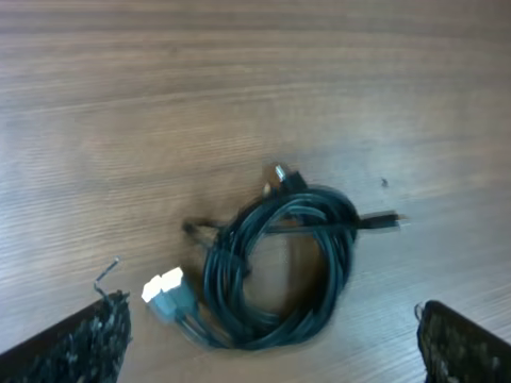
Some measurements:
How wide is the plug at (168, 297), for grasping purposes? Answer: It's about 0.032 m across.
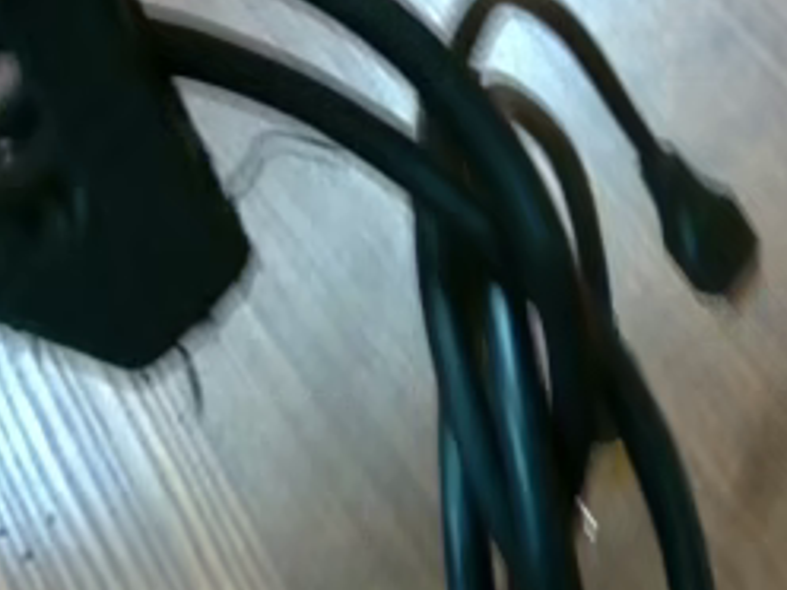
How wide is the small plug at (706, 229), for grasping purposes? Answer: It's about 0.025 m across.
